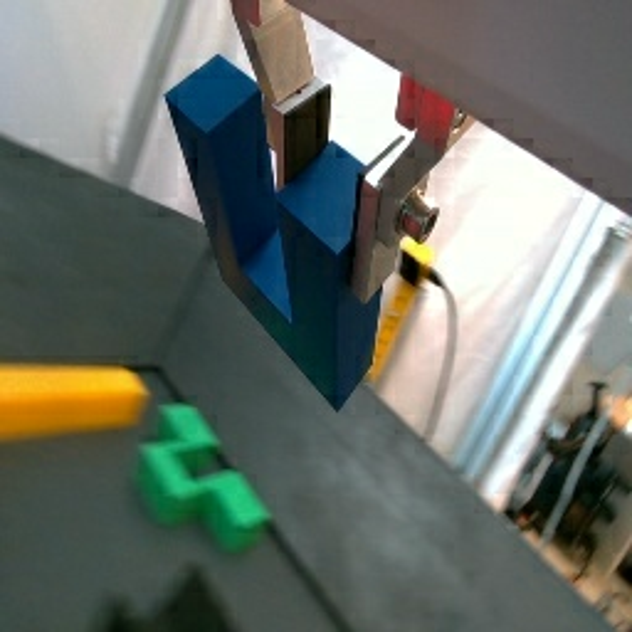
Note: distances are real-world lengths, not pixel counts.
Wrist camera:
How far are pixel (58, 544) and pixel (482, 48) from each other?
39 centimetres

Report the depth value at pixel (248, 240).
20 centimetres

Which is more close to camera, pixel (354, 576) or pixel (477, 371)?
pixel (354, 576)

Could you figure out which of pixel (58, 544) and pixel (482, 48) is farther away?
pixel (58, 544)

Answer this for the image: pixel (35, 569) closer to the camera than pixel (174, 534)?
yes

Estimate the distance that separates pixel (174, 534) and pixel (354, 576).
20 centimetres

